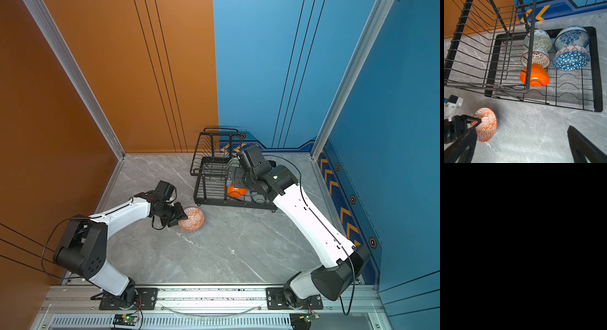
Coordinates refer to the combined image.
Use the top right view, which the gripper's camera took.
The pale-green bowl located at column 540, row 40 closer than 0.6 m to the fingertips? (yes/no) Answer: yes
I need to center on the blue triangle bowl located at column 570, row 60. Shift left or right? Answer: right
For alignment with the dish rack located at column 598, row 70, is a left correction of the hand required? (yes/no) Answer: no
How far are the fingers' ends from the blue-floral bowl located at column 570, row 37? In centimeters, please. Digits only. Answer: 34.9
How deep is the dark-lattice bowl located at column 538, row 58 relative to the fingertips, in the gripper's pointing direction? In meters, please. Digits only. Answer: 0.268
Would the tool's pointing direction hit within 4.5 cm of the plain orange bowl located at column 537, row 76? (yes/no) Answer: no
